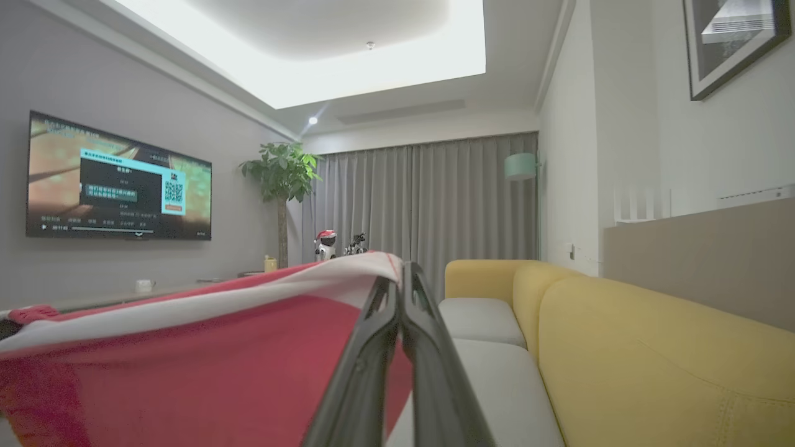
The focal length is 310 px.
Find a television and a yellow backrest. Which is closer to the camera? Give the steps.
Television: pixel (117, 188), depth ~ 204.0 cm
Yellow backrest: pixel (669, 373), depth ~ 39.3 cm
Comparison: 39.3 < 204.0
Answer: yellow backrest
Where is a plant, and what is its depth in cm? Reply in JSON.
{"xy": [282, 168], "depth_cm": 329.8}
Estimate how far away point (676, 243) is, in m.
0.868
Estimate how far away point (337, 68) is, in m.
2.756
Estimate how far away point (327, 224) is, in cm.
413.0
